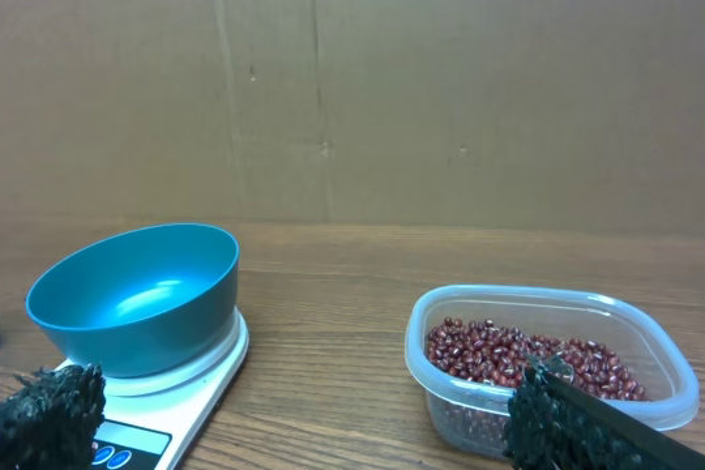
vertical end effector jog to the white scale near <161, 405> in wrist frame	Down: 17.8 centimetres
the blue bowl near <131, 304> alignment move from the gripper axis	Left: 17.7 centimetres; down: 16.2 centimetres
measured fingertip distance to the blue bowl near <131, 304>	36.2 centimetres
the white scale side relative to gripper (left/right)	Left
